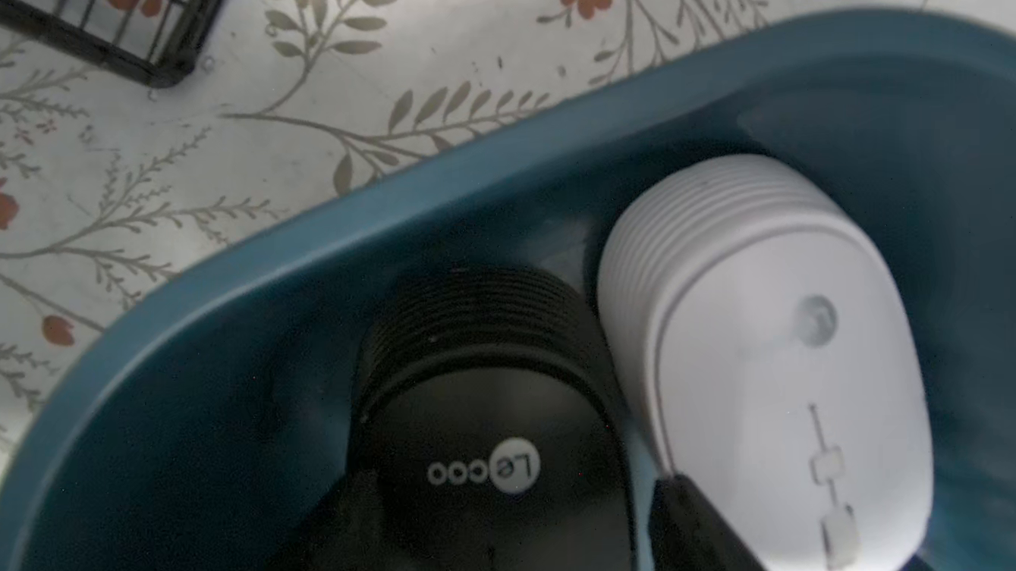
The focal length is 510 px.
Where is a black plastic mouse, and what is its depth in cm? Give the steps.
Position in the image: (489, 404)
Edges: (379, 479), (627, 467)
Span in the image = √((627 − 379)² + (479 − 467)²) = 248 px
True span ≈ 4.2 cm
Distance = focal length × true span / span in the image = 510 × 4.2 / 248 = 8.6 cm
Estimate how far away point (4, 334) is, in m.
0.122
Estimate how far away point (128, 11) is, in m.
0.121
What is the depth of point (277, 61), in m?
0.124
